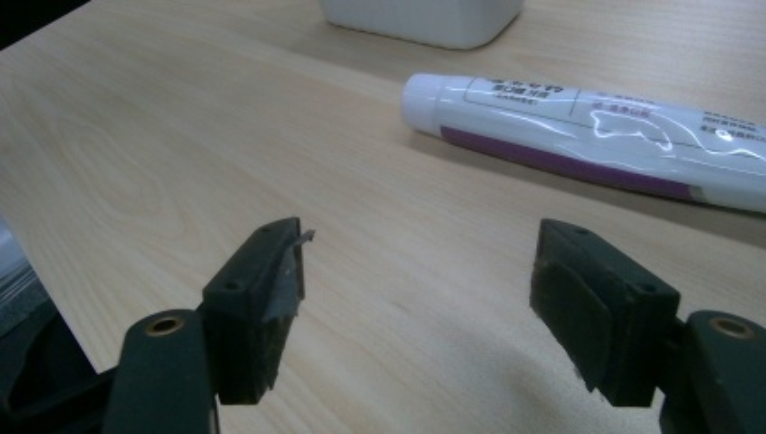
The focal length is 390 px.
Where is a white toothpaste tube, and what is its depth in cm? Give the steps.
Position in the image: (635, 143)
Edge pixels: (579, 177), (595, 92)
Size in the image = √((595 - 579)² + (177 - 92)²) = 86 px
Actual size ≈ 3.4 cm
Depth = focal length × actual size / size in the image = 390 × 3.4 / 86 = 15.4 cm
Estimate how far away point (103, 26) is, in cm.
40.5
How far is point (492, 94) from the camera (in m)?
0.169
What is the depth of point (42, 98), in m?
0.333
